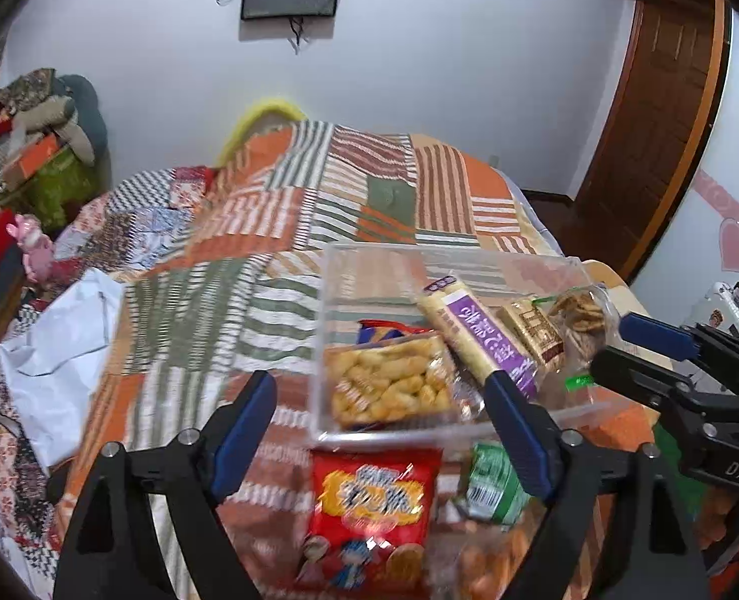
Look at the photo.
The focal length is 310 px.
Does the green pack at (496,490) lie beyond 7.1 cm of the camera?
yep
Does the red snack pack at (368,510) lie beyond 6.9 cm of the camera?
yep
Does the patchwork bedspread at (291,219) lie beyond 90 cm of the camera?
nope
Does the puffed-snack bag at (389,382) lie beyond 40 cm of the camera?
nope
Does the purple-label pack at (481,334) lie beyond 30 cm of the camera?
nope
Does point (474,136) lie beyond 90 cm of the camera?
yep
